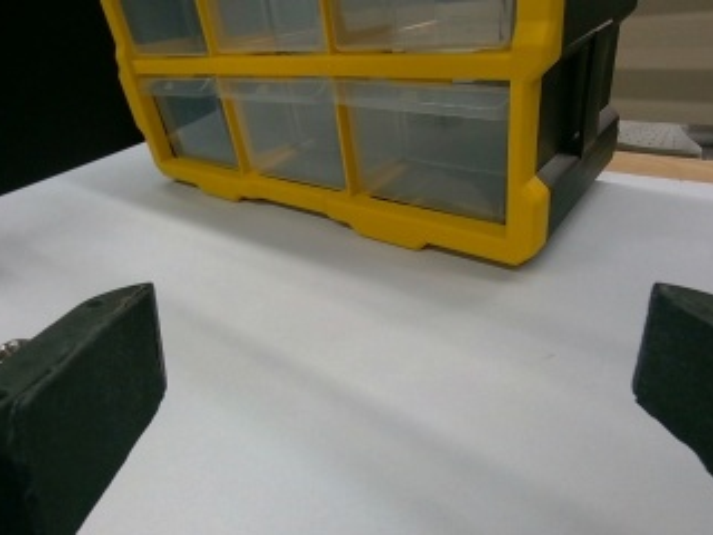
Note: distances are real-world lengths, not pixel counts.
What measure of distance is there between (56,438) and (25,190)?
60.0 cm

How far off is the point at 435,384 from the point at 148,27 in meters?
0.38

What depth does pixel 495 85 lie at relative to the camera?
23.4 centimetres

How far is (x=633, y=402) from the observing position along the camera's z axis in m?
0.19

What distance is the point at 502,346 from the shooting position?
9.03 inches

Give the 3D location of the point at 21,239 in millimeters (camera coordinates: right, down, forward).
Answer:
(-300, -25, 428)

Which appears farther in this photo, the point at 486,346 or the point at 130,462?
the point at 486,346

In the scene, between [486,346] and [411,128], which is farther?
[411,128]

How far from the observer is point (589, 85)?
0.27 m

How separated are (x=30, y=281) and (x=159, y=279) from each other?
0.11 meters

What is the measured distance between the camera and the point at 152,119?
46.3cm

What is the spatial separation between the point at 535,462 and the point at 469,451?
0.02 meters

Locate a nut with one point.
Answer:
(7, 351)

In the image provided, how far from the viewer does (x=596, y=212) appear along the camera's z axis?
1.061ft

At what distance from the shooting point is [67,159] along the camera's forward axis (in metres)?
1.30

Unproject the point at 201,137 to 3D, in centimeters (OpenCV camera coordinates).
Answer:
(-14.1, -11.9, 43.9)

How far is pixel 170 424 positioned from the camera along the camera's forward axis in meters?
0.22

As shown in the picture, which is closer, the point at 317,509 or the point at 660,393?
the point at 660,393
